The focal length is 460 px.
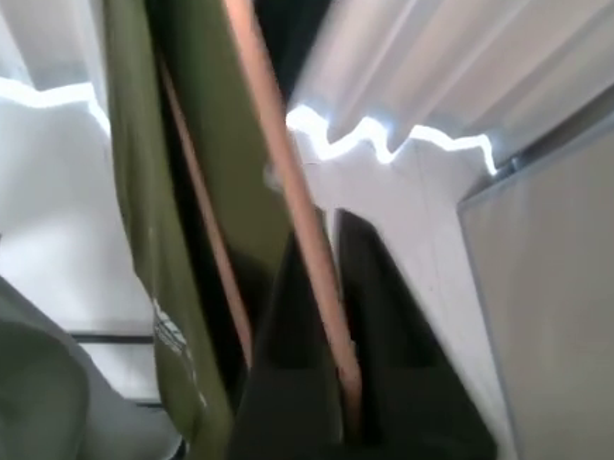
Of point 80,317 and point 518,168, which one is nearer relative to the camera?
point 80,317

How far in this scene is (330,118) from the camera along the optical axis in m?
1.377

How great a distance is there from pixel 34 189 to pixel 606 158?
134.0 centimetres

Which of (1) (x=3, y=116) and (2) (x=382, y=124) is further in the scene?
(2) (x=382, y=124)

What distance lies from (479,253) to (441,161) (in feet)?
1.123

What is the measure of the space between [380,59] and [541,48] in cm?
40.9

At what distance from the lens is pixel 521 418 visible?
1.202m

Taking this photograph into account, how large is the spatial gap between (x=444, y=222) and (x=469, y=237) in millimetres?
87

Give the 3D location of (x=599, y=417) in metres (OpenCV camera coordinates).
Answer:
(0.651, 0.419, 1.018)

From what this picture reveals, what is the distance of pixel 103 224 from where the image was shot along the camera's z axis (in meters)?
1.089

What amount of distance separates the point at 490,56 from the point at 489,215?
446 millimetres

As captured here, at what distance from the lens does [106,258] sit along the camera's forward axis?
3.488 ft

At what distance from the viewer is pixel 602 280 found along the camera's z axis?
103.4 cm

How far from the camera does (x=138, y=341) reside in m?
1.015

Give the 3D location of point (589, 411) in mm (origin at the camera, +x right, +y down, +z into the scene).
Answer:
(642, 414, 1039)

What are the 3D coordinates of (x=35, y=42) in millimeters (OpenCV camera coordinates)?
(-606, -419, 994)

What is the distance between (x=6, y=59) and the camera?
1042 mm

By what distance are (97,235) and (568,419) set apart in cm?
120.6

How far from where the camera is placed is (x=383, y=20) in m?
1.032

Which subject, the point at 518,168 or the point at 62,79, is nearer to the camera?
the point at 62,79

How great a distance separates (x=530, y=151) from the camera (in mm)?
1391
